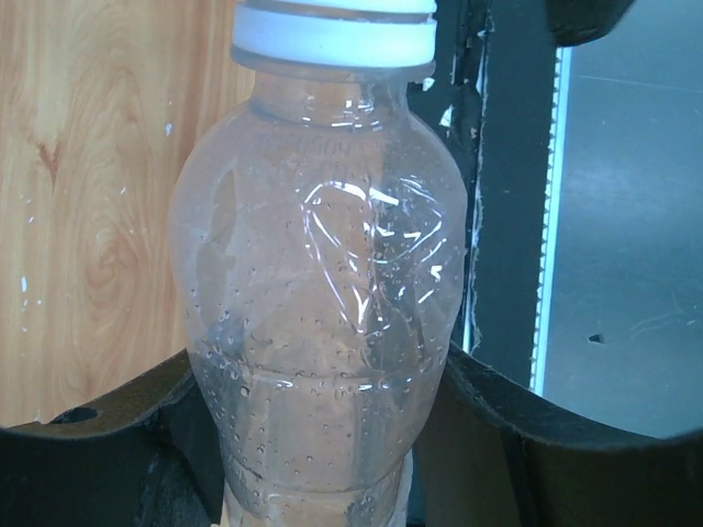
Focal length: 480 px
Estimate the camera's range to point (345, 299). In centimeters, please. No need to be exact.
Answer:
7
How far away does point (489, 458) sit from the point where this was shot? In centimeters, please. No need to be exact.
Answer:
7
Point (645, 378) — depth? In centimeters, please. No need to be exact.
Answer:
37
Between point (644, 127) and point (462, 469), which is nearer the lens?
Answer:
point (462, 469)
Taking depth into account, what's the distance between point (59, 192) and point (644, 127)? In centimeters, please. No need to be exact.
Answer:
41
